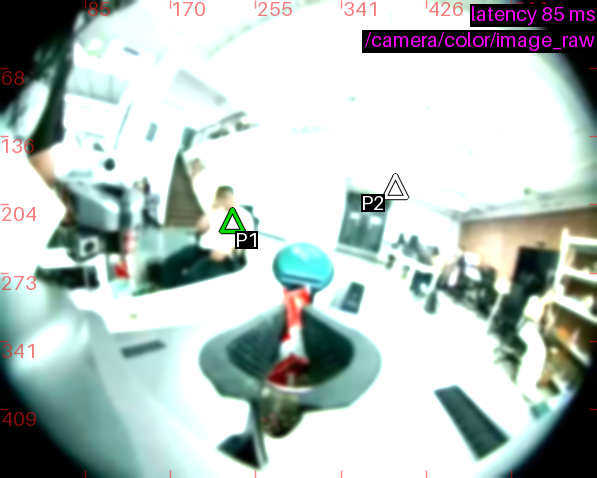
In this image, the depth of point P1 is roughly 1.39m.
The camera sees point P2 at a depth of 3.35m.
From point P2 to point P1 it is 4.15m.
